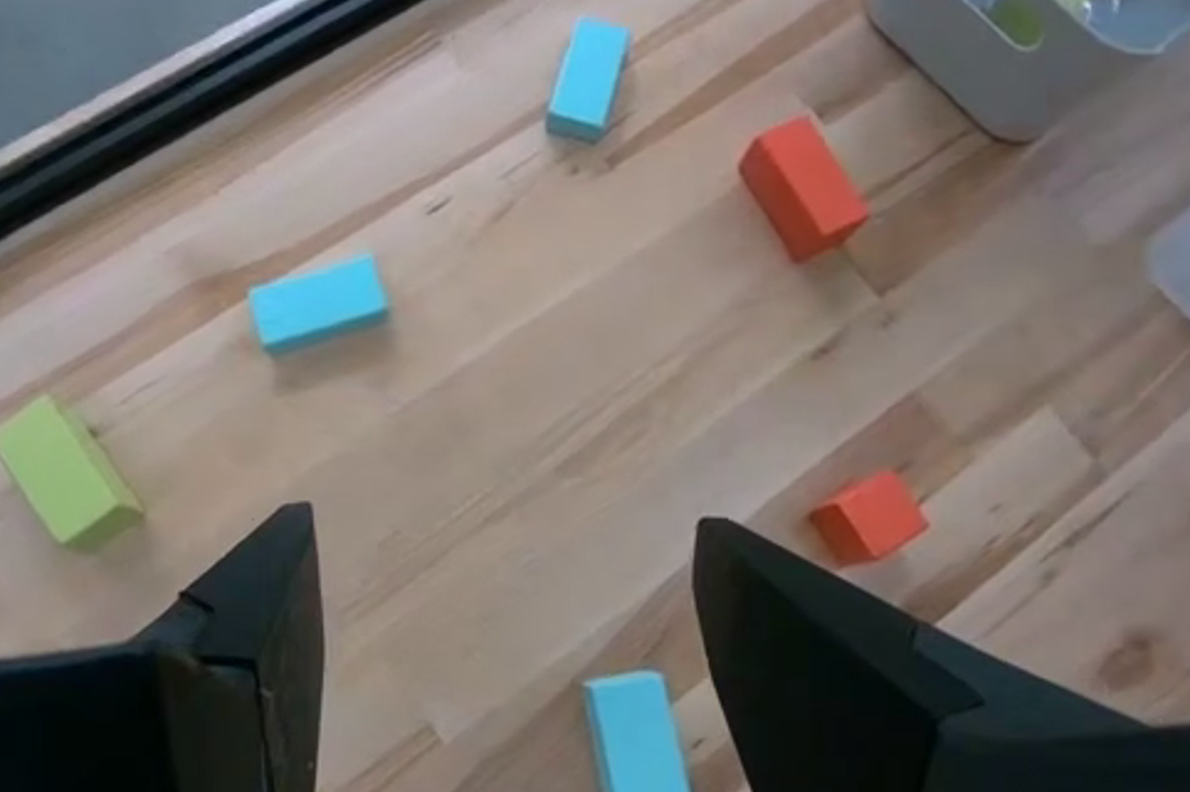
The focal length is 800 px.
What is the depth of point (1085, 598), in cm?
36.6
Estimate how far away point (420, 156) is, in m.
0.41
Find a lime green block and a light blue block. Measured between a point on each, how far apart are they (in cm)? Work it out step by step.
Lime green block: pixel (55, 460), depth ≈ 33.3 cm
Light blue block: pixel (630, 724), depth ≈ 32.2 cm
Offset across the image ≈ 26.1 cm
Depth offset = 33.3 − 32.2 = 1.1 cm
Total distance = √(offset across the image² + depth offset²) = √(26.1² + 1.1²) = 26.1 cm
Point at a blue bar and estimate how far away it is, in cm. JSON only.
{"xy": [598, 50], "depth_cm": 41.3}
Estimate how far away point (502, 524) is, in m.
0.36
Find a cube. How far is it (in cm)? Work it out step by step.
Location: (867, 521)
Edges: (829, 545), (911, 495)
Size in pixels = √((911 − 829)² + (545 − 495)²) = 96 px
Physical size ≈ 4.1 cm
Distance from the camera = focal length × physical size / size in pixels = 800 × 4.1 / 96 = 34.2 cm
